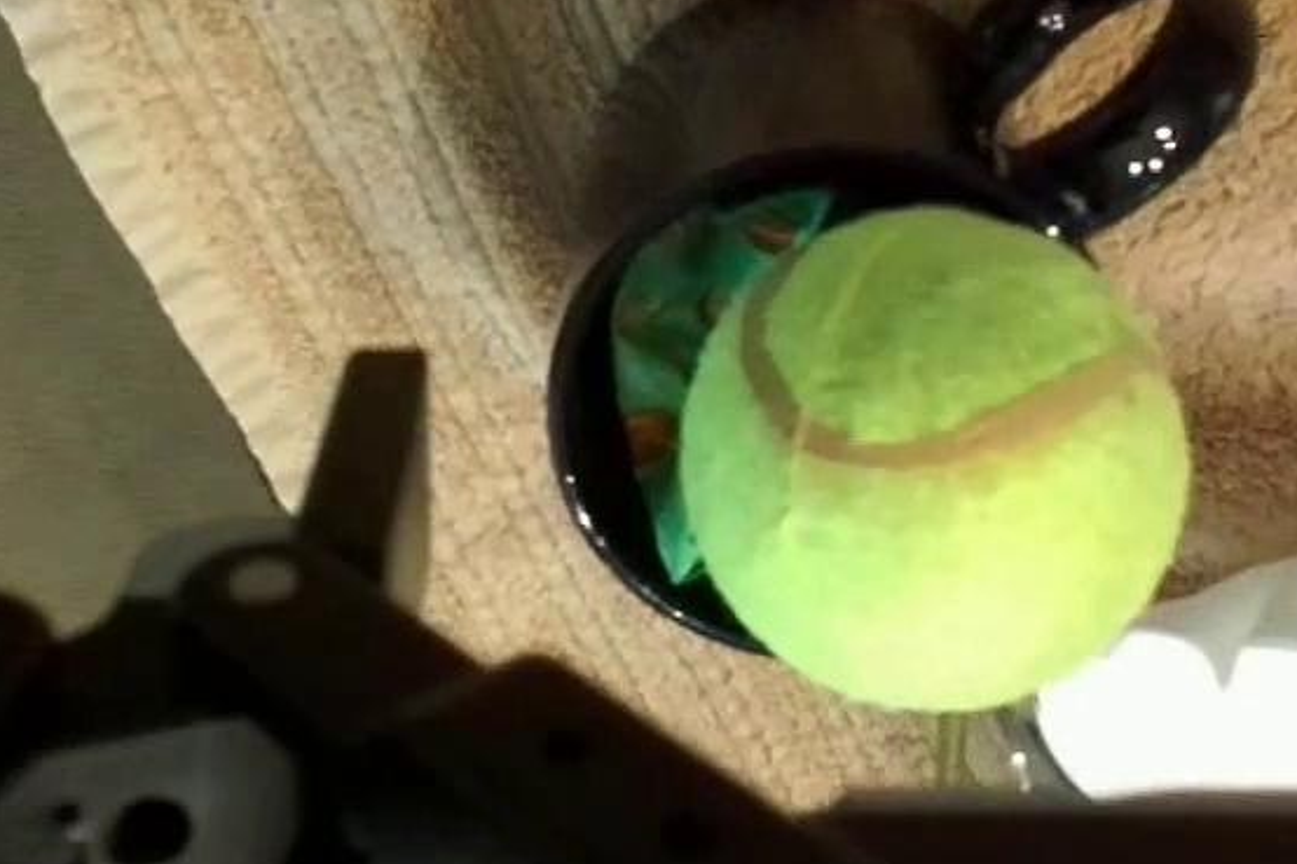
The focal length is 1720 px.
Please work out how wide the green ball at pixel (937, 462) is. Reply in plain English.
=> It's about 6.0 centimetres across.
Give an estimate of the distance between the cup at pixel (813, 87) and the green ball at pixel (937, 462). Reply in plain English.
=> Somewhere around 8.0 centimetres.
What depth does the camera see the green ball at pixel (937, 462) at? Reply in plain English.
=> The green ball at pixel (937, 462) sits about 19.2 centimetres away.
